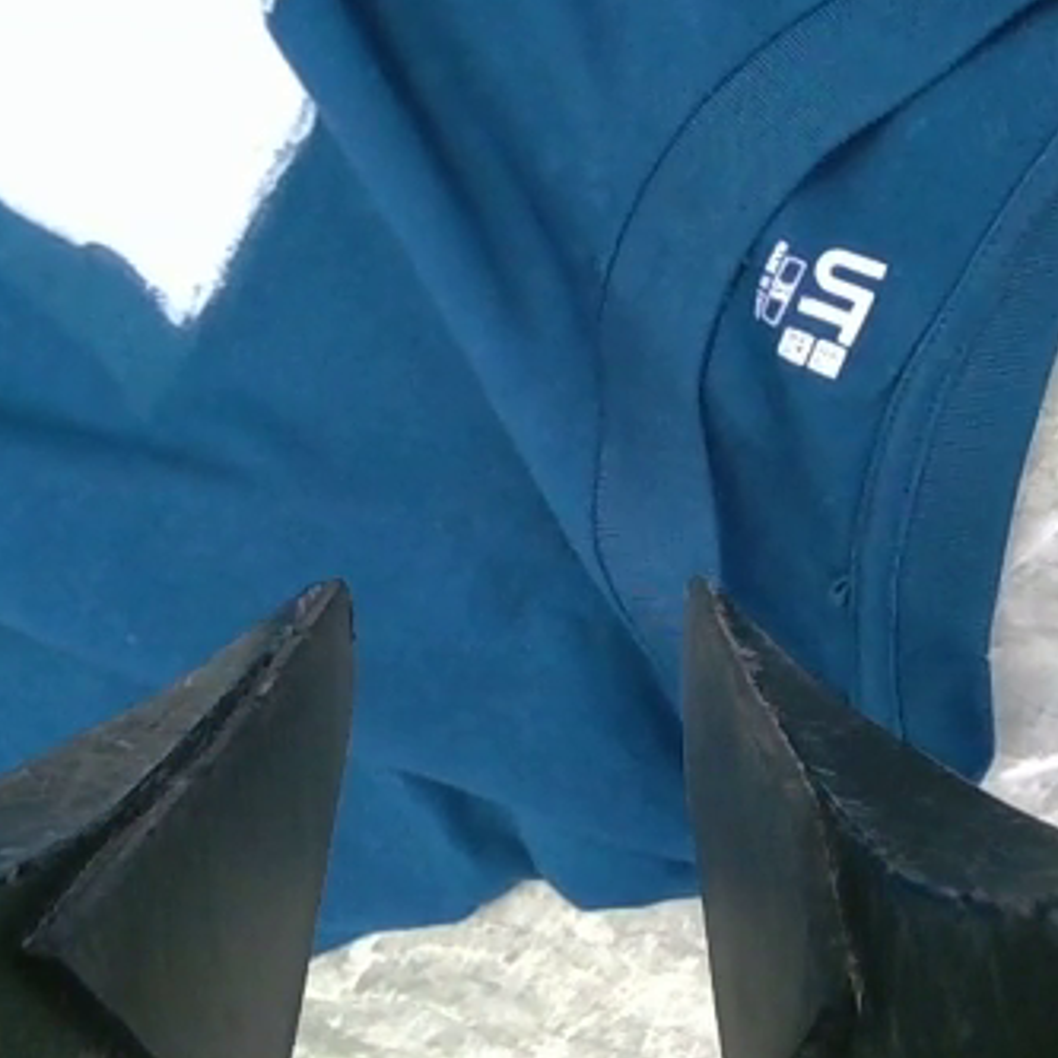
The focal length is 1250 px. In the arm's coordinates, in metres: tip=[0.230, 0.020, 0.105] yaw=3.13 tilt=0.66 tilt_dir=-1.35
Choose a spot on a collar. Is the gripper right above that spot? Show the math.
Collar: at (640, 344)
Where the gripper would land: (601, 469)
Gap right in the picture ≈ 0.005 m
Gap up in the picture ≈ 0.020 m
Picture right, in the arm's axes = (cos(yaw), sin(yaw)) = (cos(3.13), sin(3.13)) = (-1.000, 0.012)
Picture up, in the arm's axes = (-sin(yaw), cos(yaw)) = (-0.012, -1.000)
Move = gap right × picture right + gap up × picture up = 0.005 × (-1.000, 0.012) + 0.020 × (-0.012, -1.000) = (-0.005, -0.020) m
New position = tip + move = (0.230, 0.020) + (-0.005, -0.020) = (0.225, 0.000) m
Distance to move = √((-0.005)² + (-0.020)²) = 0.021 m
Lined up (within 0.02 m)? 0.021 ≥ 0.02, so no
